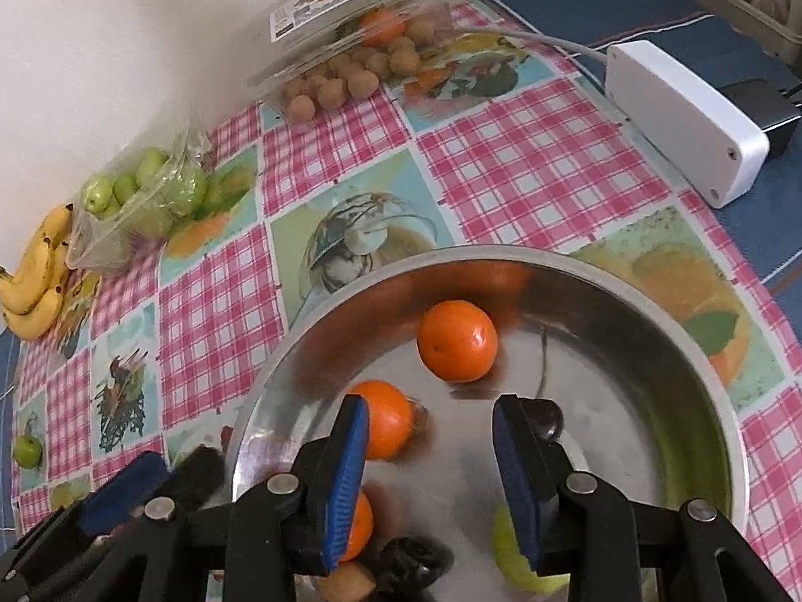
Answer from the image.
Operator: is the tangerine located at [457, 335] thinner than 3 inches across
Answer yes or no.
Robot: yes
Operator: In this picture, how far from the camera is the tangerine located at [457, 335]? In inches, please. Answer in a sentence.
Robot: The depth is 6.9 inches.
